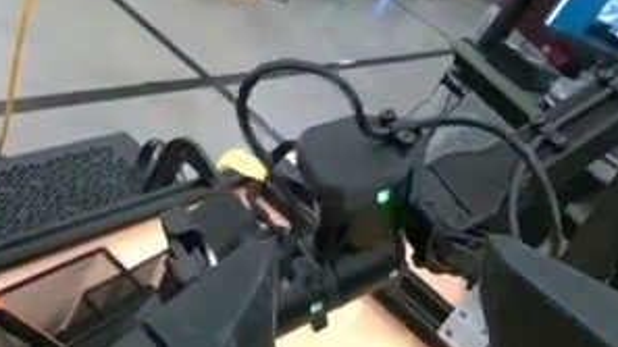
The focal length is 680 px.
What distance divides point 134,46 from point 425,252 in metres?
2.705

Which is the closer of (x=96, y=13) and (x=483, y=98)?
(x=483, y=98)

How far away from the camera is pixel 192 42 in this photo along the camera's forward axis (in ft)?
10.644

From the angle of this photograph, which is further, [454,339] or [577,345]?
[454,339]

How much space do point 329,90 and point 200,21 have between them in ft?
2.528

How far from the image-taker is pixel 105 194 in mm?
1121

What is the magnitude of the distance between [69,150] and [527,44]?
2.936 feet

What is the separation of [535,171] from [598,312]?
389 millimetres

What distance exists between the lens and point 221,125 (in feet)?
9.099

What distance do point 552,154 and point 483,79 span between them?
2.960 feet

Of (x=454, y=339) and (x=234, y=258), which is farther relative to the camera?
(x=454, y=339)

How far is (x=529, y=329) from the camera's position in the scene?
0.288 ft

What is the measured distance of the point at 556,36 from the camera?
125.4cm

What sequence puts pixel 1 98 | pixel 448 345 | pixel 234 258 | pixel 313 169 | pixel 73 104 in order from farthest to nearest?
pixel 73 104
pixel 1 98
pixel 448 345
pixel 313 169
pixel 234 258

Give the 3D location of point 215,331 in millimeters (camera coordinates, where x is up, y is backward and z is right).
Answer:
(-17, -74, -10)

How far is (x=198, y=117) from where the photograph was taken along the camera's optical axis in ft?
8.982

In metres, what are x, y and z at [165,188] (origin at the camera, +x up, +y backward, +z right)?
(-0.015, -0.711, -0.151)

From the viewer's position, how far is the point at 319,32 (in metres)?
4.320

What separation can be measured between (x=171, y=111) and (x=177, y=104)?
0.071 metres

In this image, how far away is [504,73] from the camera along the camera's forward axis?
134.4 centimetres

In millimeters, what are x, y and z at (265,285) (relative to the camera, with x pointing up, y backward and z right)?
(-15, -91, -6)

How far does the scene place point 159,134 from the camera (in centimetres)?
250.1

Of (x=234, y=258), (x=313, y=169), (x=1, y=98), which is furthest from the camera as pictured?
(x=1, y=98)
